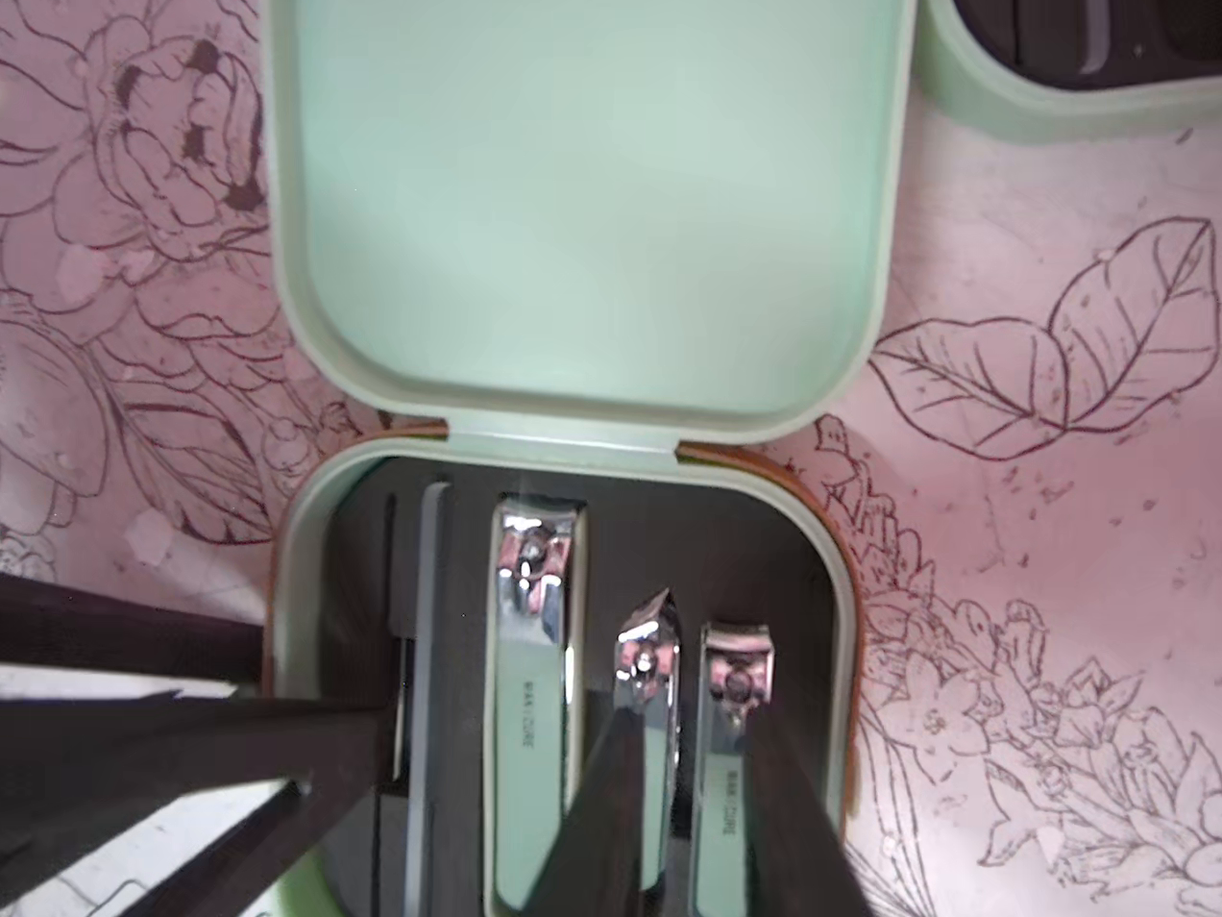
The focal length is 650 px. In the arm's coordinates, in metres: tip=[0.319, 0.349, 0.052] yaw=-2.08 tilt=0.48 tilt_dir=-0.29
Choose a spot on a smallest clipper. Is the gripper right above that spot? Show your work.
Smallest clipper: at (735, 661)
Spot straight below the gripper: (710, 675)
Gap right in the picture ≈ 0.005 m
Gap up in the picture ≈ 0.003 m
Picture right, in the arm's axes = (cos(yaw), sin(yaw)) = (cos(-2.08), sin(-2.08)) = (-0.487, -0.873)
Picture up, in the arm's axes = (-sin(yaw), cos(yaw)) = (0.873, -0.487)
Move = gap right × picture right + gap up × picture up = 0.005 × (-0.487, -0.873) + 0.003 × (0.873, -0.487) = (0.000, -0.006) m
Goal = tip + move = (0.319, 0.349) + (0.000, -0.006) = (0.319, 0.343) m
Distance to move = √(0.000² + (-0.006)²) = 0.006 m
Lined up (within 0.02 m)? 0.006 < 0.02, so yes
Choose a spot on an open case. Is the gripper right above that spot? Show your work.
Open case: at (584, 112)
Spot straight below the gripper: (710, 675)
Gap right in the picture ≈ -0.022 m
Gap up in the picture ≈ 0.092 m
Picture right, in the arm's axes = (cos(yaw), sin(yaw)) = (cos(-2.08), sin(-2.08)) = (-0.487, -0.873)
Picture up, in the arm's axes = (-sin(yaw), cos(yaw)) = (0.873, -0.487)
Move = gap right × picture right + gap up × picture up = -0.022 × (-0.487, -0.873) + 0.092 × (0.873, -0.487) = (0.091, -0.026) m
Goal = tip + move = (0.319, 0.349) + (0.091, -0.026) = (0.410, 0.323) m
Distance to move = √(0.091² + (-0.026)²) = 0.095 m
Lined up (within 0.02 m)? 0.095 ≥ 0.02, so no
